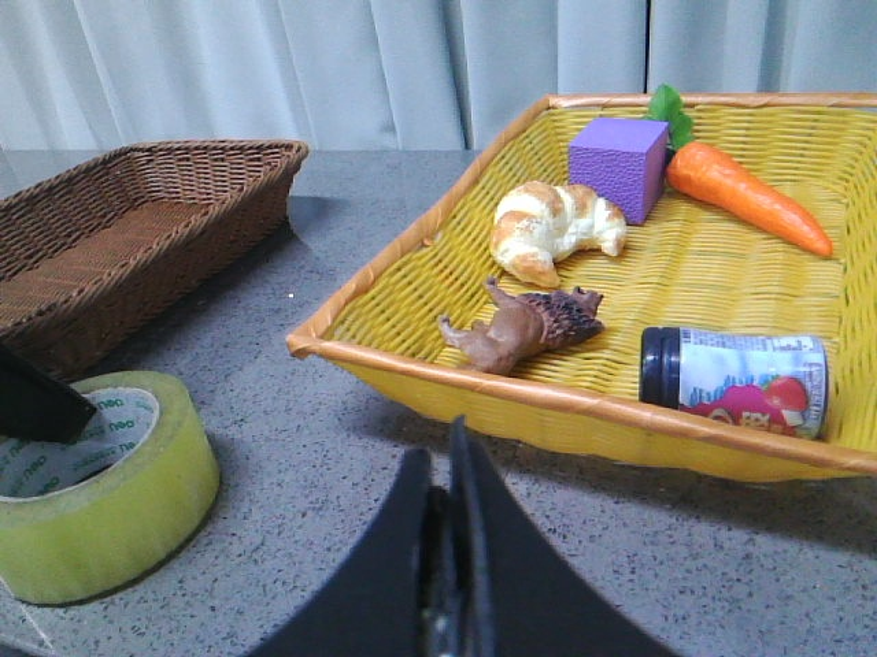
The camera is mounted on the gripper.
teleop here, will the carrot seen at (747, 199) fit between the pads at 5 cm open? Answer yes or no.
yes
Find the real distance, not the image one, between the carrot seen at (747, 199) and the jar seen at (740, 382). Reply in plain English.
About 22.6 cm apart.
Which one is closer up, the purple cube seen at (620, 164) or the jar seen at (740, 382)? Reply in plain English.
The jar is nearer the lens.
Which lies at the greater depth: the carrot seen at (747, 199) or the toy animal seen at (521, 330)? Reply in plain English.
The carrot is further.
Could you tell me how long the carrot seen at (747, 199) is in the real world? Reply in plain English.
Probably 12.5 cm.
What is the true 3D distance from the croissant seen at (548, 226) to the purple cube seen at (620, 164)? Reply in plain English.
That's roughly 8.0 cm.
